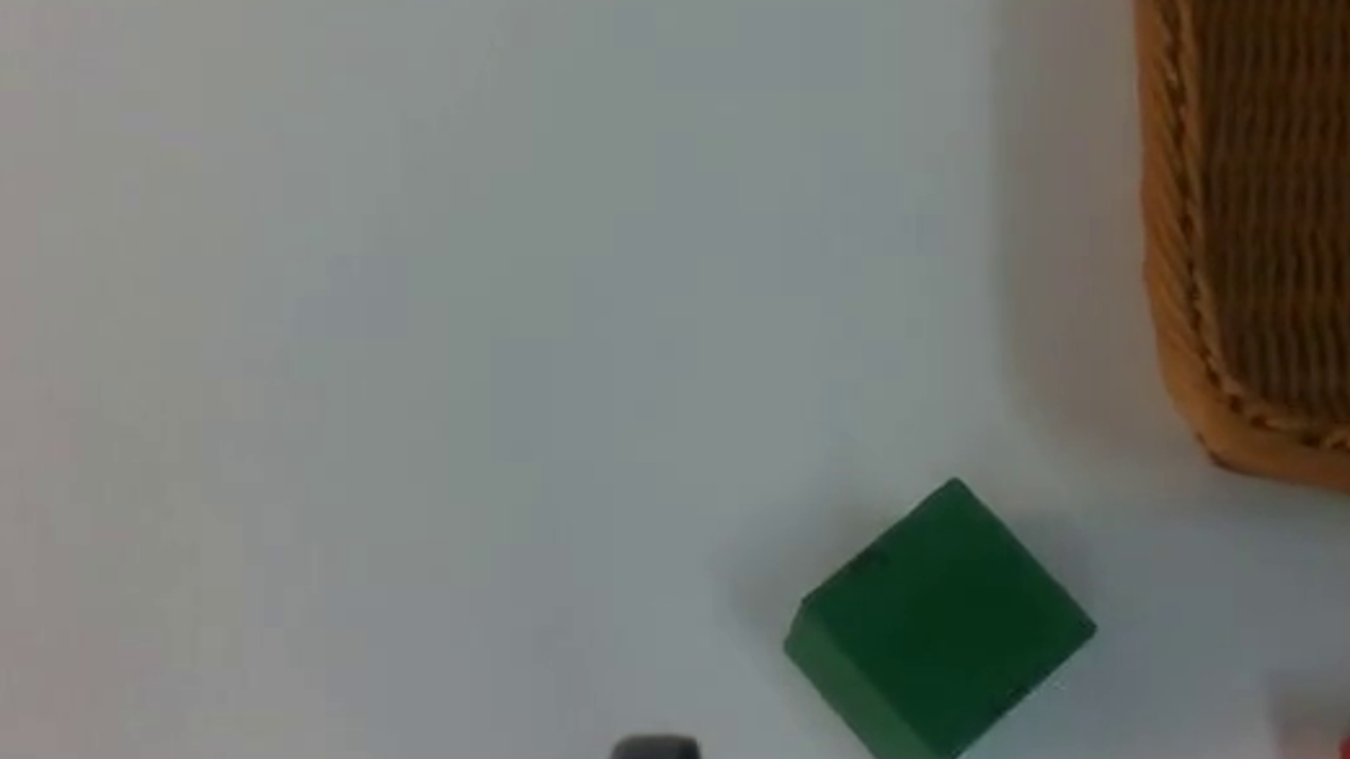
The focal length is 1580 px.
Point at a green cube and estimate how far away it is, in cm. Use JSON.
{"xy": [940, 626], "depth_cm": 35.6}
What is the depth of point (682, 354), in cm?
42.9
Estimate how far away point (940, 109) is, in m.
0.466
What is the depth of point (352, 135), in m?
0.447
